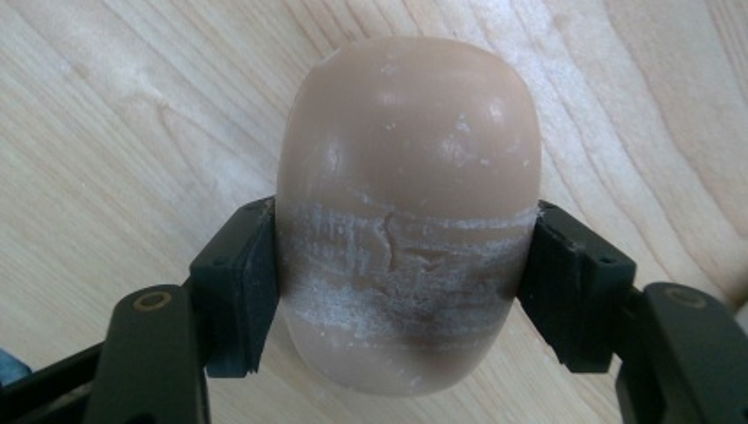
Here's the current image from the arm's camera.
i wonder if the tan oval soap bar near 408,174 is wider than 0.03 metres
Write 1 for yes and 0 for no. 1
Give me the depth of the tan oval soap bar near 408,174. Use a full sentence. The tan oval soap bar near 408,174 is at a depth of 7.1 centimetres.
